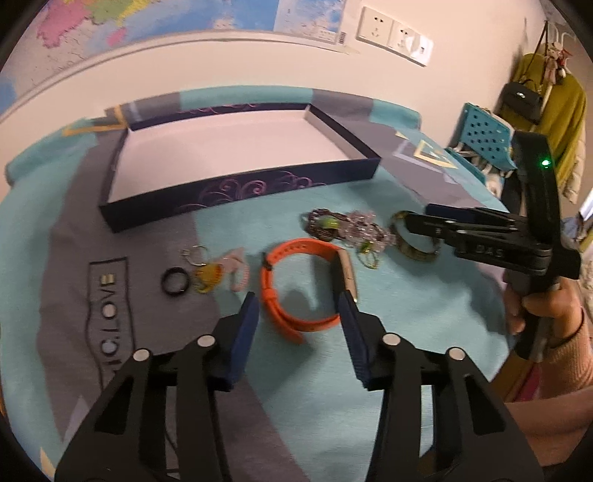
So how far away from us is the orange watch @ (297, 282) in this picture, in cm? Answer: 16.1
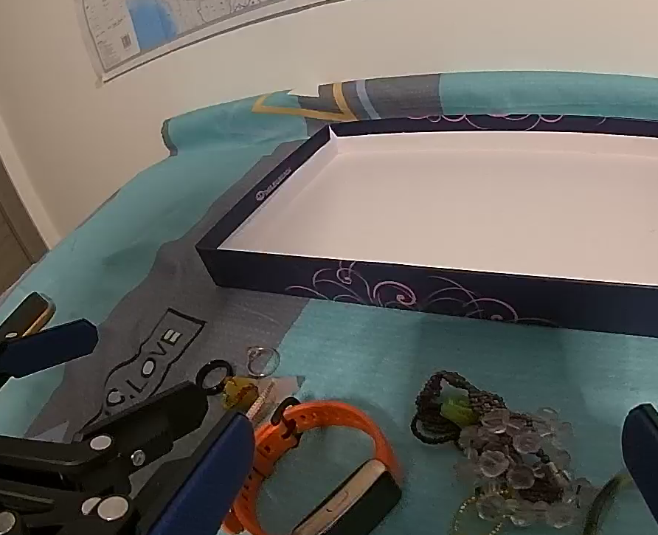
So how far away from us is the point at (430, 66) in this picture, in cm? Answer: 41.0
